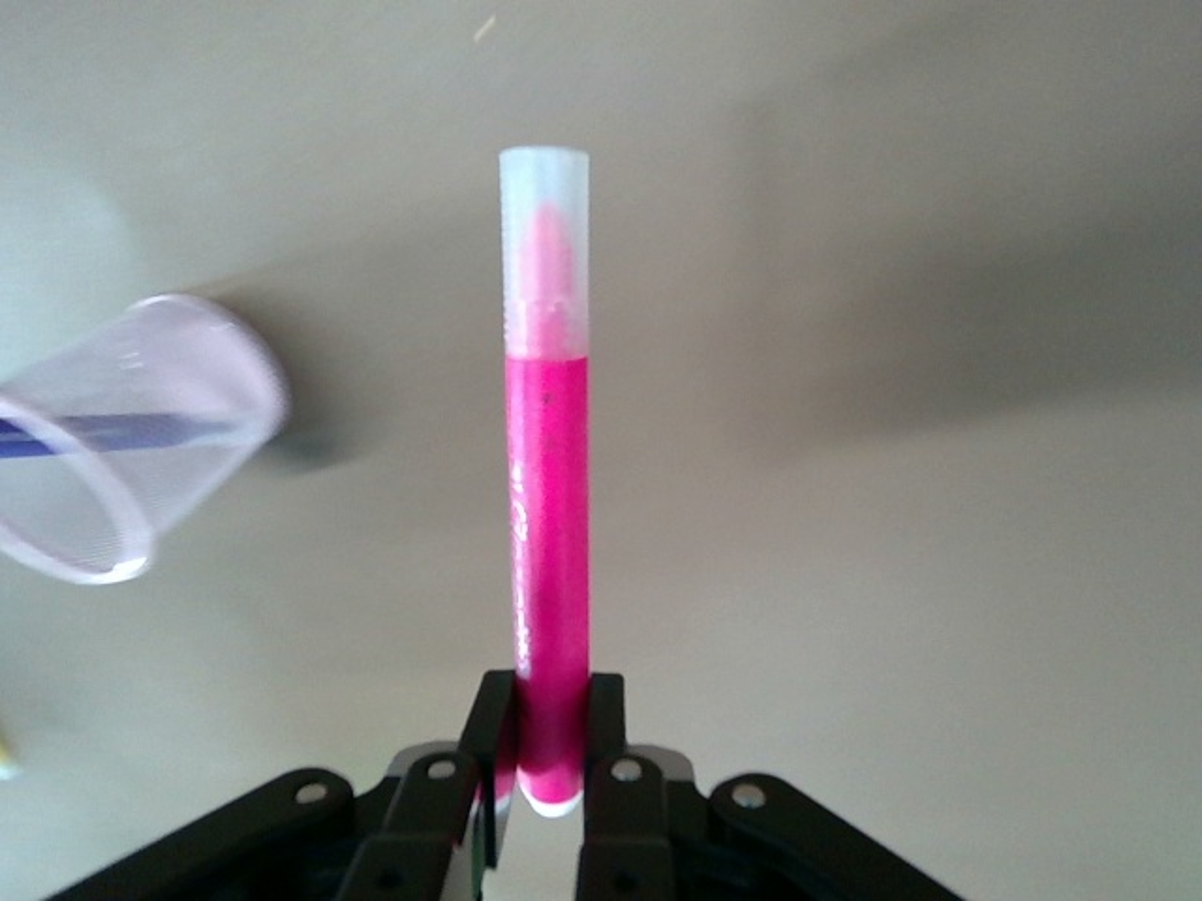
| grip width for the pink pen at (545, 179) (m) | 0.014 |
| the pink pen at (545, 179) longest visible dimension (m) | 0.128 |
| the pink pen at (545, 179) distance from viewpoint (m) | 0.121 |
